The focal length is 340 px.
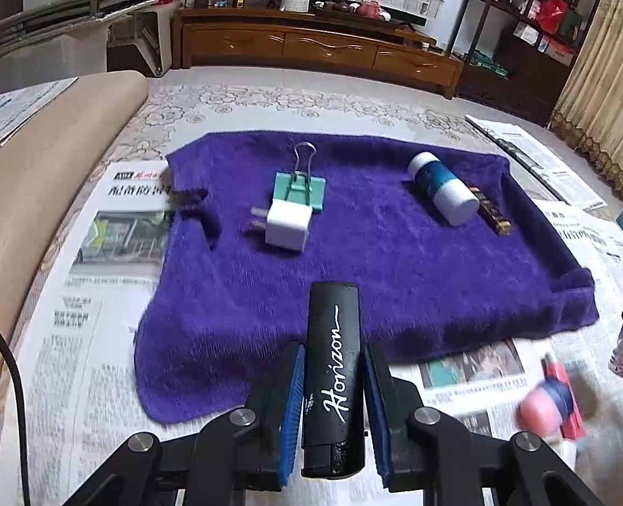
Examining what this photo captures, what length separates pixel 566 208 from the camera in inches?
14.63

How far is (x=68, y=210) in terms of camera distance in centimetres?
25.0

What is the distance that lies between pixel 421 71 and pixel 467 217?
2.03 meters

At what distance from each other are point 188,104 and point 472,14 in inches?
98.58

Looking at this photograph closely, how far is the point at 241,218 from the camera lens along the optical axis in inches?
10.25

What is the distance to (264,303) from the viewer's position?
0.21m

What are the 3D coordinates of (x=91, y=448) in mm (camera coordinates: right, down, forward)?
(-123, 104, 131)

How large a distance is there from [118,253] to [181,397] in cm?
12.9

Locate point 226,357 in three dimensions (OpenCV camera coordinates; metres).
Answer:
(-0.042, 0.051, 0.156)

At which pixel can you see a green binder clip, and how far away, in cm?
[303,189], 27.4 cm

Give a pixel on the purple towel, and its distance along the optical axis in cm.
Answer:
(371, 265), 24.5 cm

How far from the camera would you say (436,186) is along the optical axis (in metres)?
0.29

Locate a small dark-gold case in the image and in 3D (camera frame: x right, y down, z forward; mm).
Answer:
[493,214], at (187, -42, 309)

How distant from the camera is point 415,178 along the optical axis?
1.035 ft

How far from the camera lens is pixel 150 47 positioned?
1521 mm

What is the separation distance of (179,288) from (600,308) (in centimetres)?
39.6

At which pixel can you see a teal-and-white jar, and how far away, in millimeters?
[442,189], 287 millimeters

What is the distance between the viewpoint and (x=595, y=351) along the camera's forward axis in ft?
0.72

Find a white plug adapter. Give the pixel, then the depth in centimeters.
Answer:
[287, 227], 23.0 centimeters

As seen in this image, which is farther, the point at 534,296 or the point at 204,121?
the point at 204,121

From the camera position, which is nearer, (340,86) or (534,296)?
(534,296)

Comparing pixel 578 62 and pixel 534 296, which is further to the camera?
pixel 578 62
